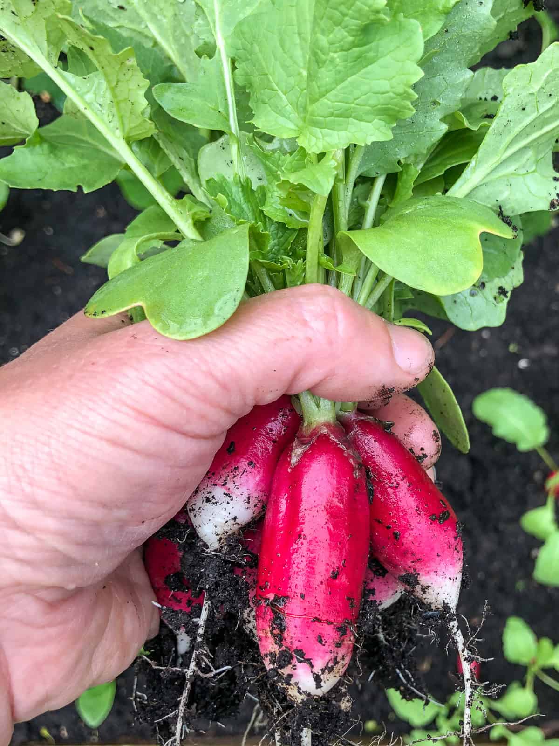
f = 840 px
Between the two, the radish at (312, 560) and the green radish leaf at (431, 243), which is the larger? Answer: The radish
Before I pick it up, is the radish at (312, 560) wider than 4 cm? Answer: Nope
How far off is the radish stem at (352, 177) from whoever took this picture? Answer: 17.1 cm
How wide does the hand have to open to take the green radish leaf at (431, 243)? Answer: 1.7 cm
